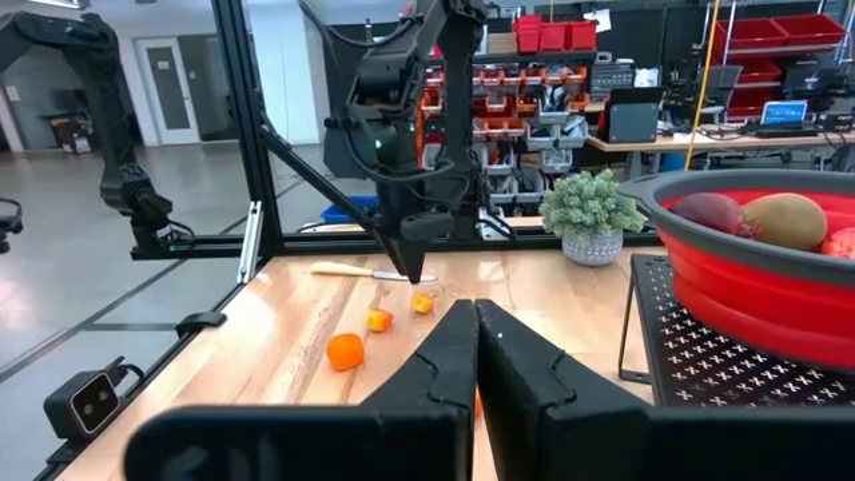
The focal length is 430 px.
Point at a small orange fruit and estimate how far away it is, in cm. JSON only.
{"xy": [345, 349], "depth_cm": 48.3}
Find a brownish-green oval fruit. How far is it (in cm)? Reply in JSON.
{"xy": [788, 218], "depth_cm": 28.1}
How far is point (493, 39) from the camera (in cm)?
216.0
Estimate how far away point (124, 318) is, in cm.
231.2
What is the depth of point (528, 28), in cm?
209.0
